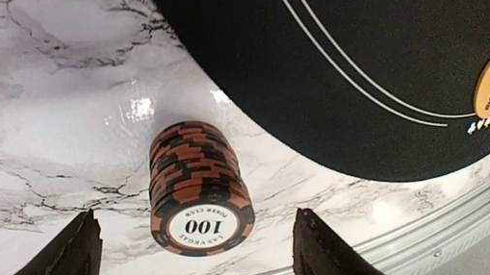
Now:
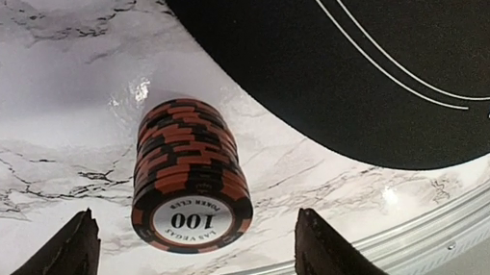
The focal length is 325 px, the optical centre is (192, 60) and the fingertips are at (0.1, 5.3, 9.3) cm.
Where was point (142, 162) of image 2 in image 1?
[159, 177]
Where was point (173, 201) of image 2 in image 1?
[188, 209]
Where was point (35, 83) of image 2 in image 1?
[56, 106]
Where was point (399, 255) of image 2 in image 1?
[389, 261]
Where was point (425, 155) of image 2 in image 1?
[408, 168]
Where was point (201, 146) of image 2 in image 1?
[210, 162]
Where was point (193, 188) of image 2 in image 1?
[206, 198]
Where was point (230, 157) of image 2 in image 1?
[234, 171]
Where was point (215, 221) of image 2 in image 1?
[222, 227]
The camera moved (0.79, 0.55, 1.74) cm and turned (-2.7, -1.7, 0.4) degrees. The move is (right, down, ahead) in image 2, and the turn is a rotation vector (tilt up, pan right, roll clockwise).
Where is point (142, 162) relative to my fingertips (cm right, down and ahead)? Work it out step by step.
Match in image 1: (159, 177)
Lens distortion: small
Corrected for the turn = (159, 177) rotated by (2.7, 1.7, -0.4) degrees = (170, 160)
Disparity in x = 170 - 142 = 28 px
Pixels from centre = 170 - 192 = -22 px
Depth = (focal length * move right - pixels from centre * move ahead) / disparity = (325 * 0.79 - (-22) * 1.74) / 28 = (256.75 - (-38.28)) / 28 = 295.03 / 28 = 10.5 cm
Right of the camera ~ -1.7 cm
Down from the camera ~ 3.5 cm
From the fingertips = (right, down, depth) - fingertips = (-1.7, 3.5, 10.5) - (0.1, 5.3, 9.3) = (-1.8, -1.8, 1.2) cm
Between the fingers? no
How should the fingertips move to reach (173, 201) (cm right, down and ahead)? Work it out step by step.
Match in image 1: (188, 209)
Lens distortion: large, but it mostly cancels out here
Corrected for the turn = (188, 209) rotated by (2.7, 1.7, -0.4) degrees = (199, 191)
Disparity in x = 199 - 173 = 26 px
Pixels from centre = 199 - 192 = 7 px
Depth = (focal length * move right - pixels from centre * move ahead) / disparity = (325 * 0.79 - 7 * 1.74) / 26 = (256.75 - 12.18) / 26 = 244.57 / 26 = 9.4 cm
Right of the camera ~ -0.6 cm
Down from the camera ~ 4.4 cm
From the fingertips = (right, down, depth) - fingertips = (-0.6, 4.4, 9.4) - (0.1, 5.3, 9.3) = (-0.7, -0.9, 0.1) cm
Between the fingers? maybe
